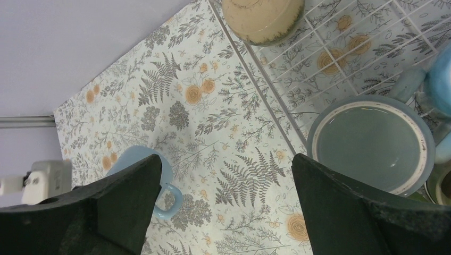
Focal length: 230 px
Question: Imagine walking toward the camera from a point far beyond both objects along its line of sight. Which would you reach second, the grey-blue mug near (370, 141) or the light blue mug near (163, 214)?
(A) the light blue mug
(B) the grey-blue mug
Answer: (B)

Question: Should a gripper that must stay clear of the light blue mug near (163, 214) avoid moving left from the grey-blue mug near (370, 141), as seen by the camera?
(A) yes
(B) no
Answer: (A)

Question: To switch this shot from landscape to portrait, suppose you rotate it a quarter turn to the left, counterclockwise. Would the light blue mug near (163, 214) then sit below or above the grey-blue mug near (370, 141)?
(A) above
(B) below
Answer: (B)

